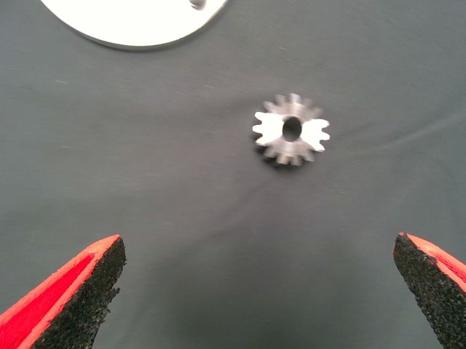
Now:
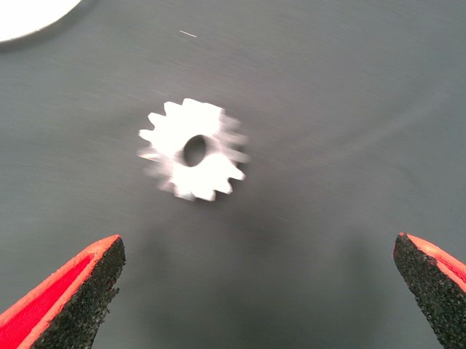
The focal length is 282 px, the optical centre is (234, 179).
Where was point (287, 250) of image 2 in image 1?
[343, 218]
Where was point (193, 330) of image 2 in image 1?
[264, 276]
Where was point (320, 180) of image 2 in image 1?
[372, 165]
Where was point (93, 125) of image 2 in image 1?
[207, 108]
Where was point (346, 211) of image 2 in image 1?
[392, 192]
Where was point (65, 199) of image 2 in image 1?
[180, 161]
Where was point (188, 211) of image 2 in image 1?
[271, 178]
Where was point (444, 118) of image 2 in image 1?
out of view
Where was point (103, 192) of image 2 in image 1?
[208, 158]
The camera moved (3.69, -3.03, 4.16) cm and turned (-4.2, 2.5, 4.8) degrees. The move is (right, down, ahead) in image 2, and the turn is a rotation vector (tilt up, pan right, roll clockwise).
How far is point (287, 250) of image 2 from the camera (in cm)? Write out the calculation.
In image 1: (343, 218)
Lens distortion: small
Corrected for the turn = (343, 218) rotated by (4.2, -2.5, -4.8) degrees = (330, 188)
Shift in y = 188 - 250 = -62 px
Pixels from centre = 188 - 179 = 9 px
Depth = (focal length × move down - pixels from centre × move ahead) / shift = (282 × (-3.03) - 9 × 4.16) / (-62) = (-854.46 - 37.44) / (-62) = -891.9 / (-62) = 14.4 cm
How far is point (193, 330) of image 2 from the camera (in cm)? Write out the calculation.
In image 1: (264, 276)
Lens distortion: small
Corrected for the turn = (264, 276) rotated by (4.2, -2.5, -4.8) degrees = (258, 251)
Shift in y = 251 - 330 = -79 px
Pixels from centre = 251 - 179 = 72 px
Depth = (focal length × move down - pixels from centre × move ahead) / shift = (282 × (-3.03) - 72 × 4.16) / (-79) = (-854.46 - 299.52) / (-79) = -1153.98 / (-79) = 14.6 cm
